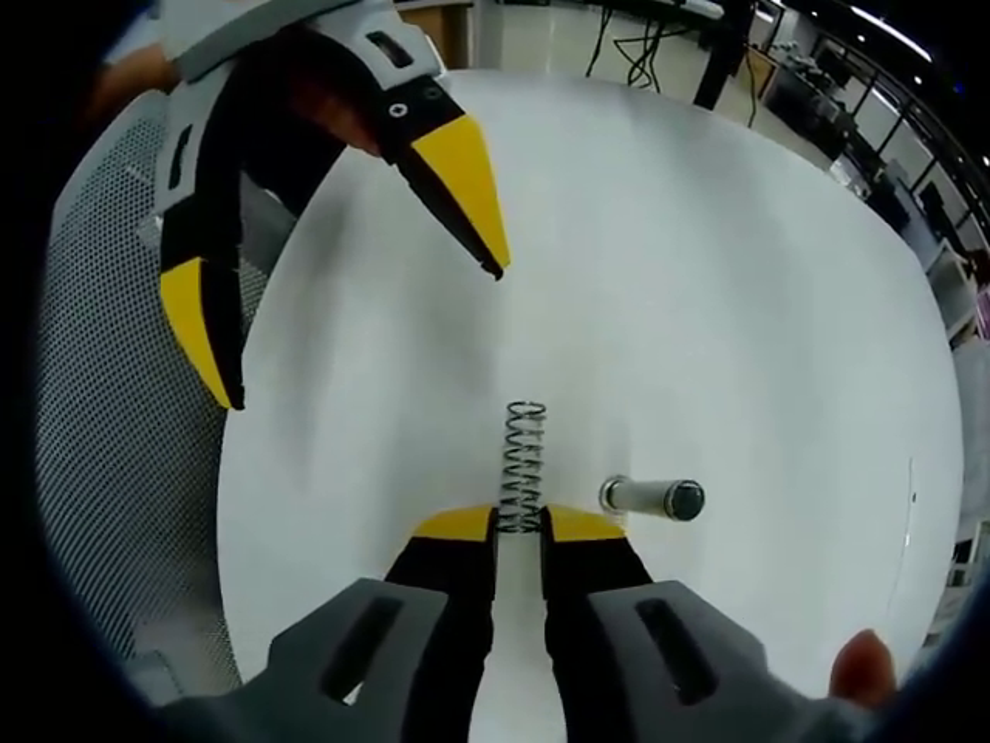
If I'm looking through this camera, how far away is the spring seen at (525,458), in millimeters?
129
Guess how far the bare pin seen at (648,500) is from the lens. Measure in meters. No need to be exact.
0.08
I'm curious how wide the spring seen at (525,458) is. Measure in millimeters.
16
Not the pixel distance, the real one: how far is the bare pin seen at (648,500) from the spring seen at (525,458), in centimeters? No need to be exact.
6
